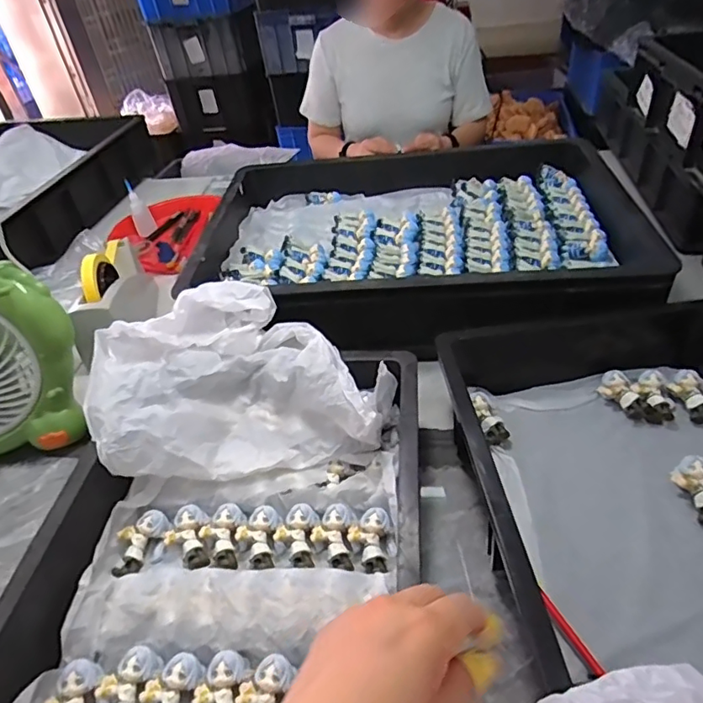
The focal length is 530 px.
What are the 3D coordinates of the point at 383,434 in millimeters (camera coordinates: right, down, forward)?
(34, 90, 576)

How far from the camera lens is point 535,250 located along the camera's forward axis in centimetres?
68.3

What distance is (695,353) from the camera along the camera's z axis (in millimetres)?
553

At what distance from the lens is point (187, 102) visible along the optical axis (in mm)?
2182

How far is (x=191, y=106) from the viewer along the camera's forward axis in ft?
7.192

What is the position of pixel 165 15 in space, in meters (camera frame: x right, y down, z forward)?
(-0.697, -1.258, 1.993)

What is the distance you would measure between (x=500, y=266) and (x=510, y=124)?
1.301 meters

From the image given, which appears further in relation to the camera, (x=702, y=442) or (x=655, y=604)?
(x=702, y=442)

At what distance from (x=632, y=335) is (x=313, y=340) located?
1.153ft

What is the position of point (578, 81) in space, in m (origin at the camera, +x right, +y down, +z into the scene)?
(0.684, -0.816, 1.607)

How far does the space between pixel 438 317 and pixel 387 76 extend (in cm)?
69.6

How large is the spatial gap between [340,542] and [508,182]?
0.616 meters

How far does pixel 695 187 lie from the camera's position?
633mm

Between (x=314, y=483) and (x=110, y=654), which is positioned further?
(x=314, y=483)

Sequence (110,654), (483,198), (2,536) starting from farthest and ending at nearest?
(483,198), (2,536), (110,654)

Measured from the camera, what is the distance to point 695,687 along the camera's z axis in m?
0.269

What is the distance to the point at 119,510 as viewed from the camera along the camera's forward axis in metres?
0.501

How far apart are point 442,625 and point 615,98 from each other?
986 mm

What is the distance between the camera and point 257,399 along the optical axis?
569mm

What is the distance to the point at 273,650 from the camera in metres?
0.408

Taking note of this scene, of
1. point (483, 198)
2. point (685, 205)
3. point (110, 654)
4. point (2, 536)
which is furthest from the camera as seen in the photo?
point (483, 198)

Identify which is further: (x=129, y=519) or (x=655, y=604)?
(x=129, y=519)

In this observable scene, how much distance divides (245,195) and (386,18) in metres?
0.493
